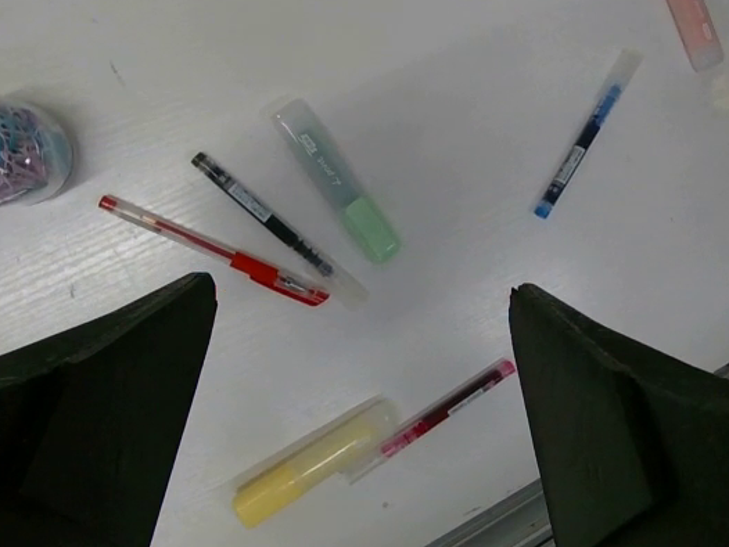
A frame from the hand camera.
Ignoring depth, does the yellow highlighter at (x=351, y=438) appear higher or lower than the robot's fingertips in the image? lower
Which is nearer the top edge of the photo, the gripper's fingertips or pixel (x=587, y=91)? pixel (x=587, y=91)
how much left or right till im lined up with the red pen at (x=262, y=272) left by 7.0 cm
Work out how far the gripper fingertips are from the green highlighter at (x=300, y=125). 21.2 cm
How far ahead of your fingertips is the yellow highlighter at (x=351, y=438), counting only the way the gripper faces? 4.1 cm
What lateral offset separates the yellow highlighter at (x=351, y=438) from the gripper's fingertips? left by 1.4 cm
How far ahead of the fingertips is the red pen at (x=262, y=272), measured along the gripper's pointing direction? 11.5 cm
